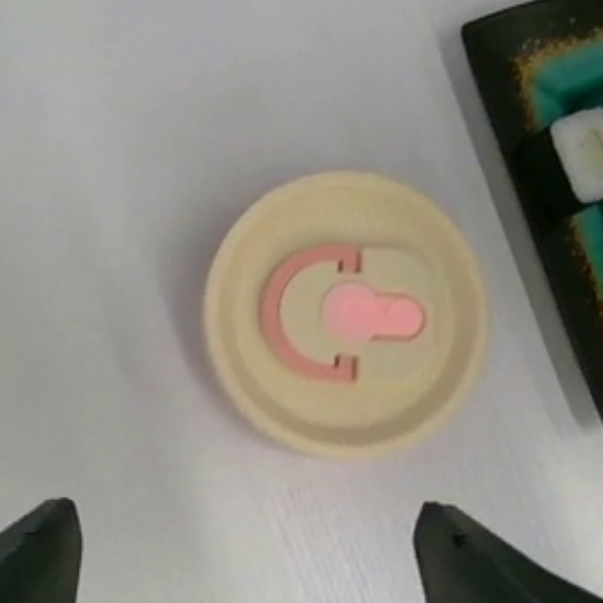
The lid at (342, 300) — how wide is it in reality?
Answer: 11.2 centimeters.
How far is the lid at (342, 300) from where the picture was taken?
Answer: 34.0 centimeters.
